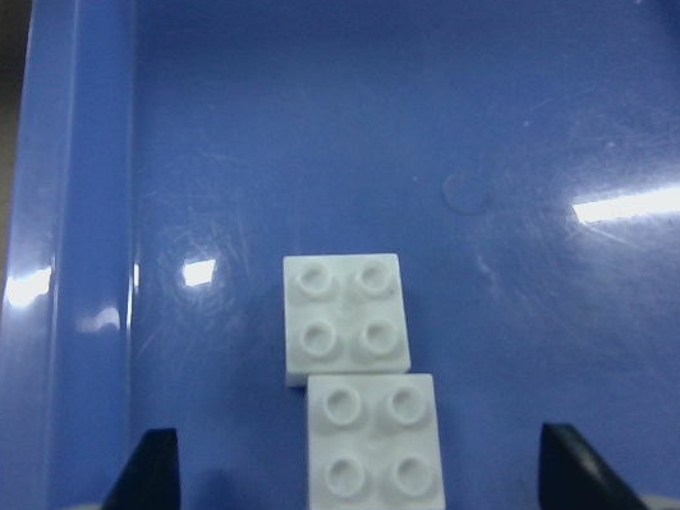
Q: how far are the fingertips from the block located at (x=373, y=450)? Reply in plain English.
Distance is 19 mm.
